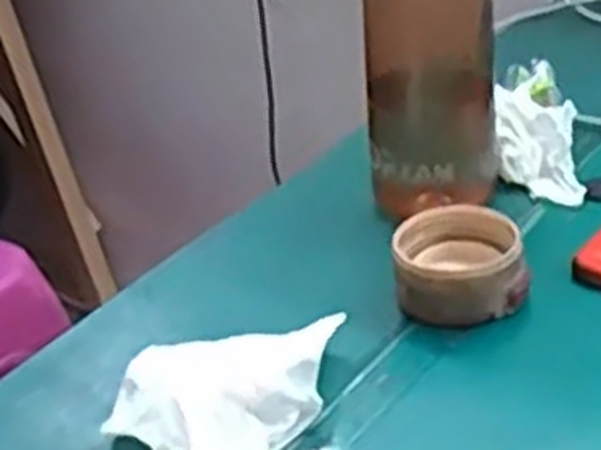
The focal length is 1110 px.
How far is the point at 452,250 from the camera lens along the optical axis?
602mm

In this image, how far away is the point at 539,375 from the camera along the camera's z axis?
1.730 ft

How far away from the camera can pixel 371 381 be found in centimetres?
53.8

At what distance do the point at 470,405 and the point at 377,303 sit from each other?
0.086 metres

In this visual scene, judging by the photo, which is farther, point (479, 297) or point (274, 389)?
point (479, 297)

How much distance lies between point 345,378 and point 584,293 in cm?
13.9

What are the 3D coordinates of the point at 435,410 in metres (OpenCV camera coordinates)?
(0.063, 0.087, 0.516)

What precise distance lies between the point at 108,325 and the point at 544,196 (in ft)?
0.884

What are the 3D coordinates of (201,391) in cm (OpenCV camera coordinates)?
(-4.4, 7.4, 50.1)

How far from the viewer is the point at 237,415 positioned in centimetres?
50.2

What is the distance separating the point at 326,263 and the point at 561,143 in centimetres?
18.5

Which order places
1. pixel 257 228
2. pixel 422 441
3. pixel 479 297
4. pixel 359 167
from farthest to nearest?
pixel 359 167 → pixel 257 228 → pixel 479 297 → pixel 422 441

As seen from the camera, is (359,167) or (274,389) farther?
(359,167)

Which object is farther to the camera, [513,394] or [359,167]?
[359,167]

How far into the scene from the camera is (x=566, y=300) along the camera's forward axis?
576mm

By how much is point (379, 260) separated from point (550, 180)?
0.466ft

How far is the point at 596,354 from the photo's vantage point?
53.5 cm

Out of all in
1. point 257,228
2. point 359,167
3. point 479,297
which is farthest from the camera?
point 359,167

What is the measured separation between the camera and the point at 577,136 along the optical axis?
2.331 ft

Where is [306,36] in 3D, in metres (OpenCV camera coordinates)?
(0.010, -0.274, 1.623)

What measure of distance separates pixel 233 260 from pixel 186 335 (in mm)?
49

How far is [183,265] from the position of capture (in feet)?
2.048

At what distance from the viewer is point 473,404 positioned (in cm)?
51.8
